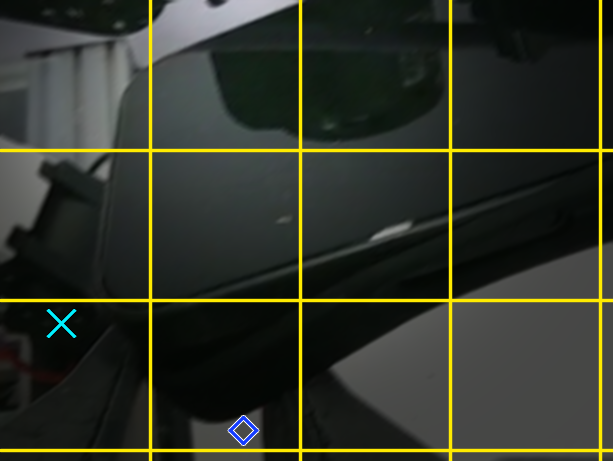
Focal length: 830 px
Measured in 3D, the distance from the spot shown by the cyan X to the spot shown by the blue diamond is 136 mm.
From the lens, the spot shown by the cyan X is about 484 mm away.
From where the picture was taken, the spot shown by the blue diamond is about 529 mm away.
